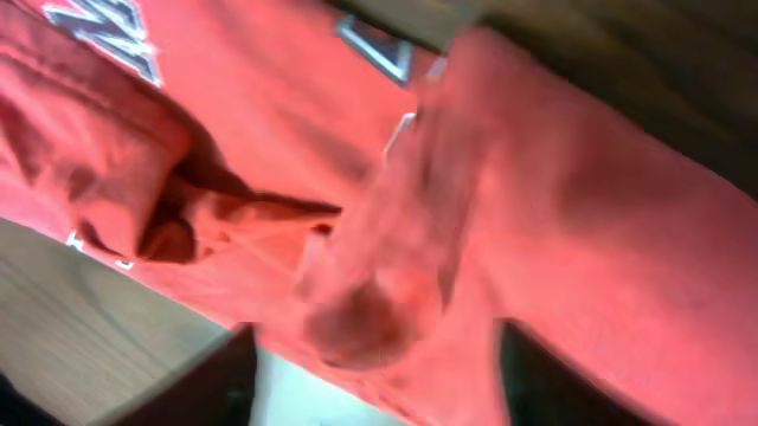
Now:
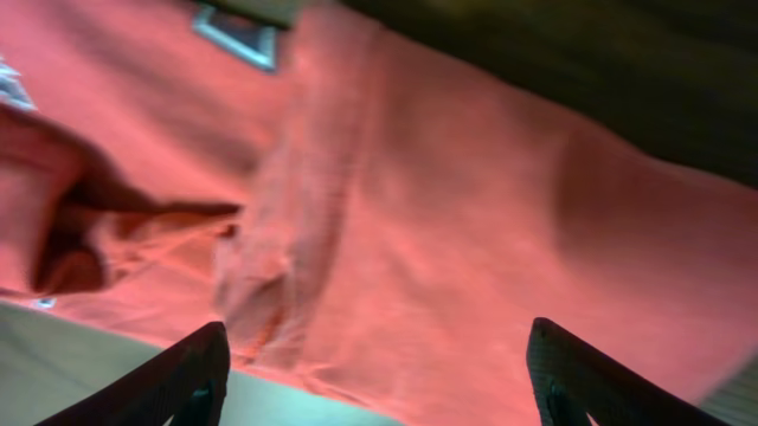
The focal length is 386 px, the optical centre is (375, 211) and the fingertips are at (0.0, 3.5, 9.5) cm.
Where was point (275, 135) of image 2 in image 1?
[389, 146]
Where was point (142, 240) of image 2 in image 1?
[236, 223]
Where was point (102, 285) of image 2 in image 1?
[191, 259]
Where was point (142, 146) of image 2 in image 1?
[253, 134]
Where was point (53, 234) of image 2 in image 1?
[160, 205]
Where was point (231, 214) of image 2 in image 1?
[331, 214]
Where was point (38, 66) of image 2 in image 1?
[177, 48]
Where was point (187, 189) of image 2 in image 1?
[286, 184]
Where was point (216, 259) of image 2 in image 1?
[303, 253]
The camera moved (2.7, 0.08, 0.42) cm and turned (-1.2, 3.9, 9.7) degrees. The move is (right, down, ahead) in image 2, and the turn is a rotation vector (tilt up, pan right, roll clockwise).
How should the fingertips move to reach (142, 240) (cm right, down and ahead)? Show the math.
In image 1: (236, 223)
Lens distortion: small
With the camera's turn undone = (236, 223) rotated by (1.2, -3.9, -9.7) degrees = (209, 241)
Parallax in x = 209 − 142 = 67 px
Pixels from centre = 209 − 375 = -166 px
Depth = (focal length × move right − pixels from centre × move ahead) ÷ parallax = (386 × 2.7 − (-166) × 0.42) ÷ 67 = (1042.2 − (-69.72)) ÷ 67 = 1111.92 ÷ 67 = 16.6 cm
Right of the camera = (x − centre x) × depth ÷ focal length = (142 − 375) × 16.6 ÷ 386 = -10.0 cm
Down from the camera = (y − centre y) × depth ÷ focal length = (240 − 211) × 16.6 ÷ 386 = 1.2 cm
Offset = (right, down, depth) − fingertips = (-10.0, 1.2, 16.6) − (0.0, 3.5, 9.5) = (-10.0, -2.3, 7.1) cm
Between the fingers? no
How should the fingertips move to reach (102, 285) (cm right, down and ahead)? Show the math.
In image 1: (191, 259)
Lens distortion: small
With the camera's turn undone = (191, 259) rotated by (1.2, -3.9, -9.7) degrees = (169, 286)
Parallax in x = 169 − 102 = 67 px
Pixels from centre = 169 − 375 = -206 px
Depth = (focal length × move right − pixels from centre × move ahead) ÷ parallax = (386 × 2.7 − (-206) × 0.42) ÷ 67 = (1042.2 − (-86.52)) ÷ 67 = 1128.72 ÷ 67 = 16.8 cm
Right of the camera ≈ -12.0 cm
Down from the camera ≈ 3.3 cm
Offset = (right, down, depth) − fingertips = (-12.0, 3.3, 16.8) − (0.0, 3.5, 9.5) = (-12.0, -0.2, 7.3) cm
Between the fingers? no
